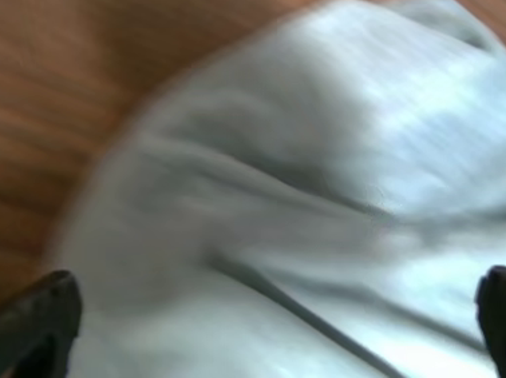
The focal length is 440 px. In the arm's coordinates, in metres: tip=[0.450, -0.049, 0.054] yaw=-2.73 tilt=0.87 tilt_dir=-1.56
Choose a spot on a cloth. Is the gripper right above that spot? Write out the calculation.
Cloth: pixel (340, 158)
Where the gripper would land: (200, 287)
Error right in the picture ~ 0.057 m
Error up in the picture ~ 0.054 m
Picture right, in the arm's axes = (cos(yaw), sin(yaw)) = (cos(-2.73), sin(-2.73)) = (-0.916, -0.400)
Picture up, in the arm's axes = (-sin(yaw), cos(yaw)) = (0.400, -0.916)
Move = error right * picture right + error up * picture up = 0.057 * (-0.916, -0.400) + 0.054 * (0.400, -0.916) = (-0.031, -0.072) m
Goal = tip + move = (0.450, -0.049) + (-0.031, -0.072) = (0.419, -0.121) m
Distance to move = sqrt((-0.031)**2 + (-0.072)**2) = 0.078 m
Lined up (within 0.02 m)? 0.078 >= 0.02, so no
